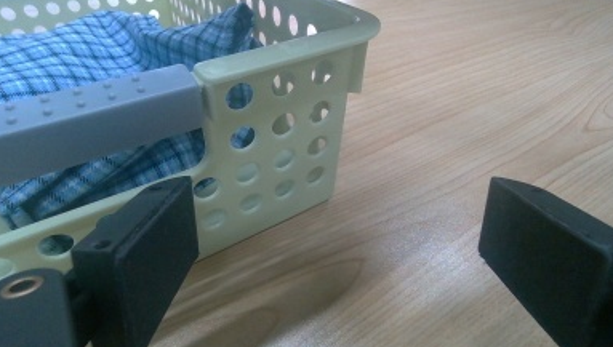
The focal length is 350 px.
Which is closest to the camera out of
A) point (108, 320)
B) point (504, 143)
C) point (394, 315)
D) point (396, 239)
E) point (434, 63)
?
point (108, 320)

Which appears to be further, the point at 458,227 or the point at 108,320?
the point at 458,227

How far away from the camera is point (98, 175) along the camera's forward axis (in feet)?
0.443

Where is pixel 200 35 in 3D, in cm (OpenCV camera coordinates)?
(-5.6, -7.3, 18.4)

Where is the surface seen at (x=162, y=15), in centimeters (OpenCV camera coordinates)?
(-13.2, -14.5, 31.6)

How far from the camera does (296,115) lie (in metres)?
0.122

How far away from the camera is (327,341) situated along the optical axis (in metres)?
0.115

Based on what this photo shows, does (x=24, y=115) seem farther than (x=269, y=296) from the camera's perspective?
No

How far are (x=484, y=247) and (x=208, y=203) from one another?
88mm

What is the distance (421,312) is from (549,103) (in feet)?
0.651

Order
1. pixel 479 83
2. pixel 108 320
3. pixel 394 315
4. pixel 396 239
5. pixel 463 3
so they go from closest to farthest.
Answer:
pixel 108 320 < pixel 394 315 < pixel 396 239 < pixel 479 83 < pixel 463 3

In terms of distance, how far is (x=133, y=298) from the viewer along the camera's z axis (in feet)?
0.214

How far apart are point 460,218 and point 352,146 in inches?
2.76

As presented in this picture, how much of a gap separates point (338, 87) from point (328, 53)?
0.065ft

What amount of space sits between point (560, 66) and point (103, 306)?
35.4 cm

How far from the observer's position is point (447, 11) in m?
0.401

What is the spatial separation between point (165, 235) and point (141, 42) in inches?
6.85

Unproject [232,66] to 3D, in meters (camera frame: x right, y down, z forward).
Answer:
(-0.020, -0.029, 0.094)

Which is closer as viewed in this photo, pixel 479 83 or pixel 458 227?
pixel 458 227

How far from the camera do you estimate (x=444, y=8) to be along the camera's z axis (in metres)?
0.413

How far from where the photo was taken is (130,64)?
21.6 cm

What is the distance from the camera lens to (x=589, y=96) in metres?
0.247

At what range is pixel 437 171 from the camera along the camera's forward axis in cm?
18.2
